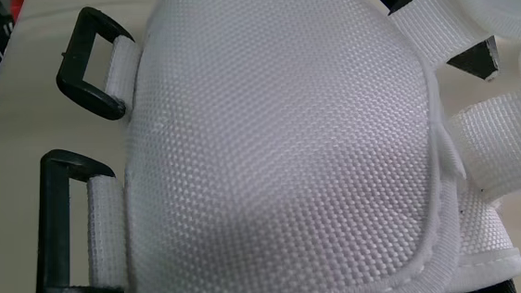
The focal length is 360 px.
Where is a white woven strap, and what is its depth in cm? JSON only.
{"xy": [107, 244], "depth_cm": 8.4}
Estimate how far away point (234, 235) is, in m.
0.080
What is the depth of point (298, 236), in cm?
7.8
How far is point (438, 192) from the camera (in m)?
0.077
